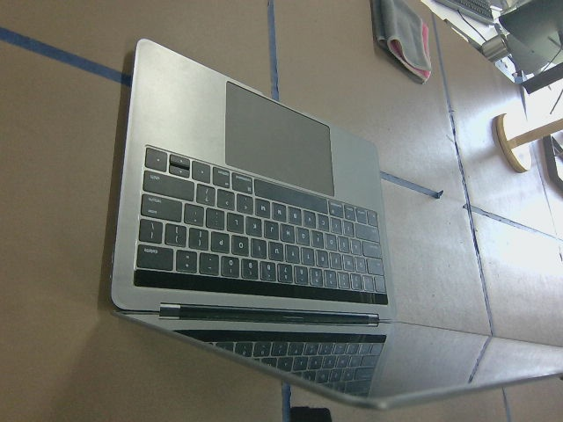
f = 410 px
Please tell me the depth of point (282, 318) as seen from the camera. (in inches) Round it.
14 inches
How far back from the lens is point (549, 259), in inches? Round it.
33 inches
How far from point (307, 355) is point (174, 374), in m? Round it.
0.15 metres
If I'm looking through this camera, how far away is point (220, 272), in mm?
321 millimetres
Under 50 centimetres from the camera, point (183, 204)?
yes
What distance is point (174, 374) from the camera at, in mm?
284 millimetres
